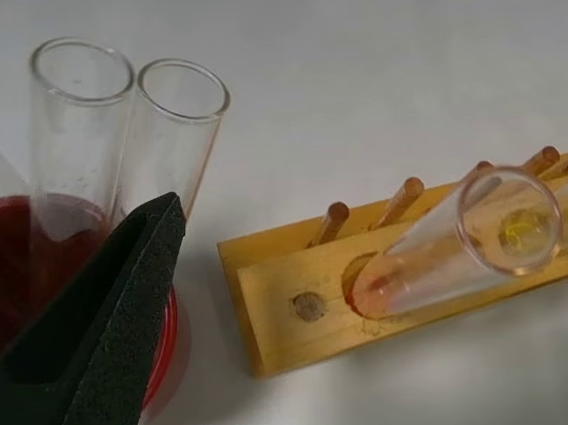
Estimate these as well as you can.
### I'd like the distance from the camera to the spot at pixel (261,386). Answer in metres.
0.255 metres

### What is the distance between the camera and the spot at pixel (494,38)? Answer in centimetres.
32.1 centimetres

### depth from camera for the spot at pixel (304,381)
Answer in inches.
10.1 inches

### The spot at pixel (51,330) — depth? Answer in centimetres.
8.8 centimetres

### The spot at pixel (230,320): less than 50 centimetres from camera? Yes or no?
Yes

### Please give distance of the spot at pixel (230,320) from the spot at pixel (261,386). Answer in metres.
0.033 metres

